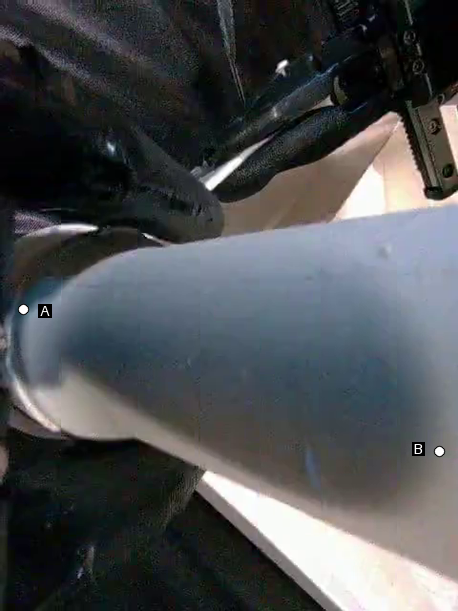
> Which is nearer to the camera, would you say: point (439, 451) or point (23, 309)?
Point (439, 451)
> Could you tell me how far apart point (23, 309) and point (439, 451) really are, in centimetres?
7.7 cm
